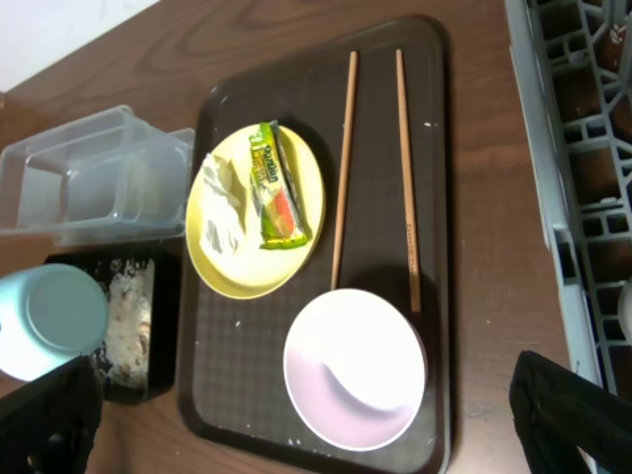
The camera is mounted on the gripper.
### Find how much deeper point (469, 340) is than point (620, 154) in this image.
Approximately 4.3 cm.

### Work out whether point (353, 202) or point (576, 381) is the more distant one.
Point (353, 202).

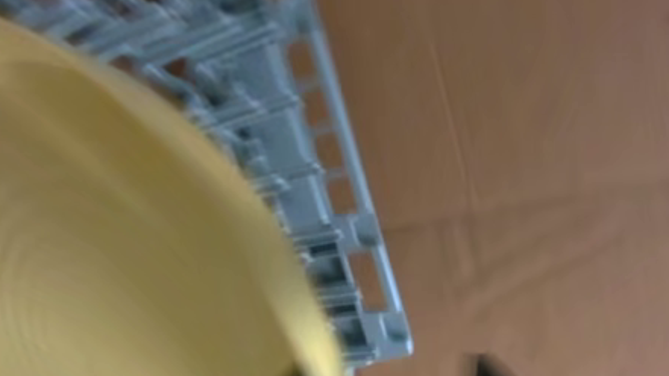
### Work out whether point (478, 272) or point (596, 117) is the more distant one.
Point (478, 272).

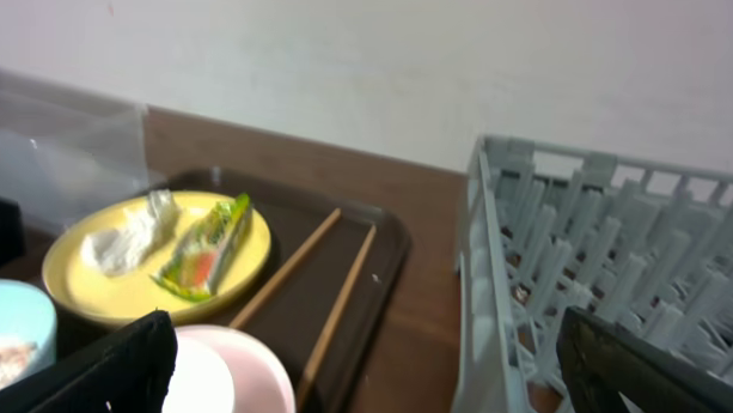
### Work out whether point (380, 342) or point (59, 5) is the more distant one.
Point (59, 5).

